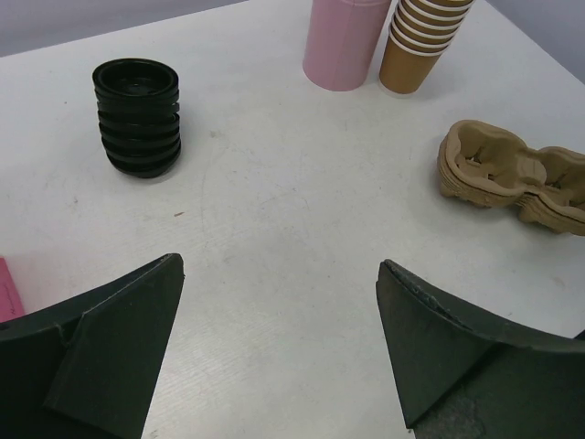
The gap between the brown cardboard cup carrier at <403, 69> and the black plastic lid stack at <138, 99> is 30.0 cm.
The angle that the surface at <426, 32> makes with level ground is 88°.
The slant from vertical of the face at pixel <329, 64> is 0°.
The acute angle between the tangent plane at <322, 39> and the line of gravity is 0°.
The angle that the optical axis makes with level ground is 62°.
